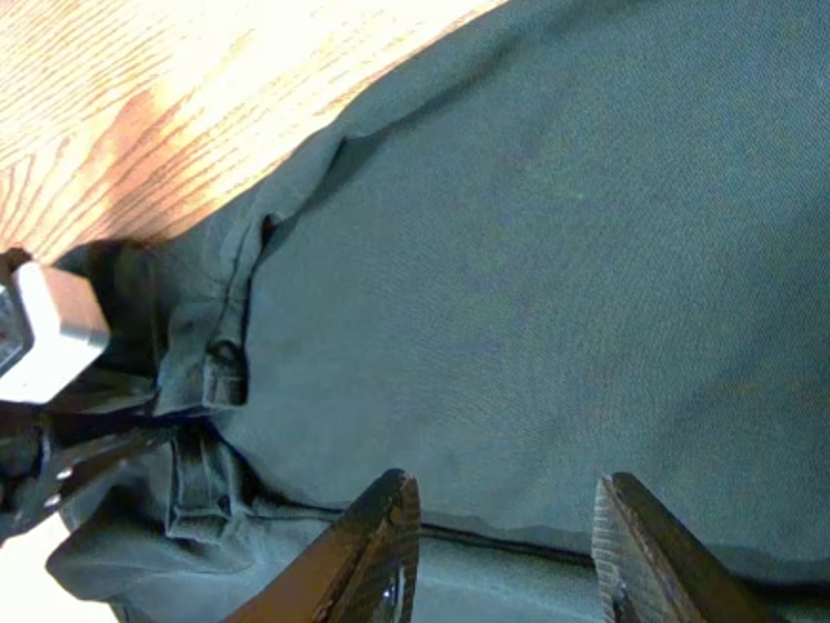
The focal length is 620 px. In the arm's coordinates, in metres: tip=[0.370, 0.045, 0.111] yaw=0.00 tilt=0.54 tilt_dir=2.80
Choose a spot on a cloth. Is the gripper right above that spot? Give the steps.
Cloth: at (701, 223)
Going straight down, the gripper lands at: (693, 305)
Error right in the image ≈ 0.001 m
Error up in the image ≈ 0.027 m
Image right, in the arm's axes = (cos(yaw), sin(yaw)) = (cos(0.00), sin(0.00)) = (1.000, 0.000)
Image up, in the arm's axes = (-sin(yaw), cos(yaw)) = (0.000, 1.000)
Move = error right × image right + error up × image up = 0.001 × (1.000, 0.000) + 0.027 × (0.000, 1.000) = (0.001, 0.027) m
Goal = tip + move = (0.370, 0.045) + (0.001, 0.027) = (0.371, 0.072) m
Length of the move = √(0.001² + 0.027²) = 0.027 m
Lined up (within 0.02 m)? 0.027 ≥ 0.02, so no
